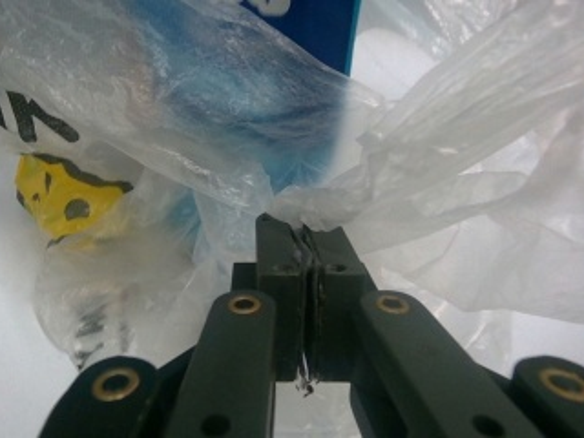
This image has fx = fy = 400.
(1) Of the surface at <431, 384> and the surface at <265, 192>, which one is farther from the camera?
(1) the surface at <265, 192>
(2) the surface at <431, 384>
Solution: 1
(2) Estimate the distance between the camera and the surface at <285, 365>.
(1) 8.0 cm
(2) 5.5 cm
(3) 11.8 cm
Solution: 1
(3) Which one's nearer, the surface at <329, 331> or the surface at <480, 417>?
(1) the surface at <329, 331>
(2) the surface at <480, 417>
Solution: 2
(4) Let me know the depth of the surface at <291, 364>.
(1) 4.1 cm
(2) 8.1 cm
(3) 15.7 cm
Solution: 2
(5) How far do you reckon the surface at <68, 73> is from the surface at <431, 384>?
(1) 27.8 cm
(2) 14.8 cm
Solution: 2
